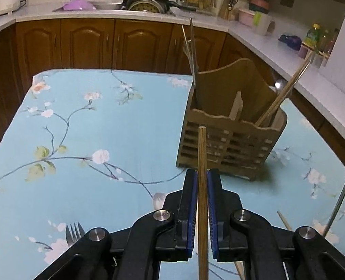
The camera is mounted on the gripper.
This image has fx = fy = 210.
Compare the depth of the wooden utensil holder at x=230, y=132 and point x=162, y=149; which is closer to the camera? It's the wooden utensil holder at x=230, y=132.
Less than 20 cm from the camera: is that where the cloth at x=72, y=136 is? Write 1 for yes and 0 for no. 0
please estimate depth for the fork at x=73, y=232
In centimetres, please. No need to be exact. Around 24 cm.
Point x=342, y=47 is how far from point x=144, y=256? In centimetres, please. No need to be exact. roughly 111 cm
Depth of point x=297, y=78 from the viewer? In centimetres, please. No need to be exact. It's about 28 cm away.
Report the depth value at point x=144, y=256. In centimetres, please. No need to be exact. 6 cm, roughly.
